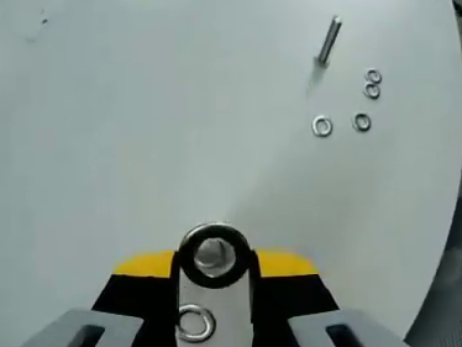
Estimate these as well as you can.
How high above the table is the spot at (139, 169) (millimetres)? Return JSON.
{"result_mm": 0}

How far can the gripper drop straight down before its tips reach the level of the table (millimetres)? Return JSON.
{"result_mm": 77}

